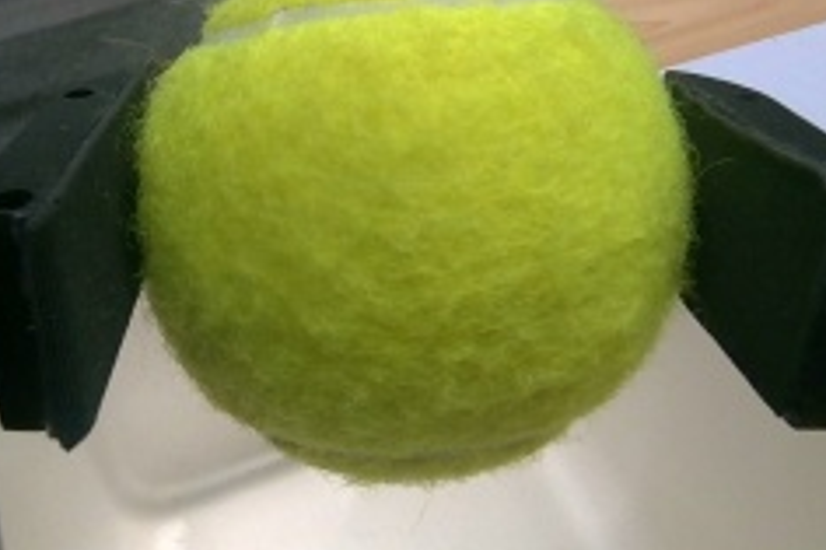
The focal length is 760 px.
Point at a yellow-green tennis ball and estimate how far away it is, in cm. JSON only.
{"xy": [411, 208], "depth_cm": 7.8}
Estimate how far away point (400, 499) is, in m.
0.272
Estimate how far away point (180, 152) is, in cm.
9.0
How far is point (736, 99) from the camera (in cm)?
10.0
